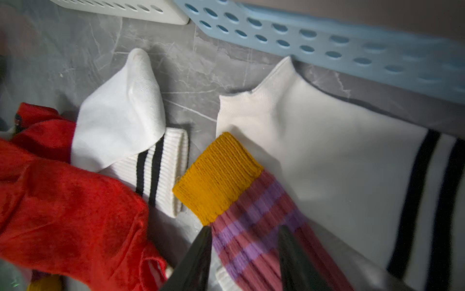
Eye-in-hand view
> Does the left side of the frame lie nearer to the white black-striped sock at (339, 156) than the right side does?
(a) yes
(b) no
b
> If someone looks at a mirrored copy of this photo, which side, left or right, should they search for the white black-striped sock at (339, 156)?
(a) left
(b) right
a
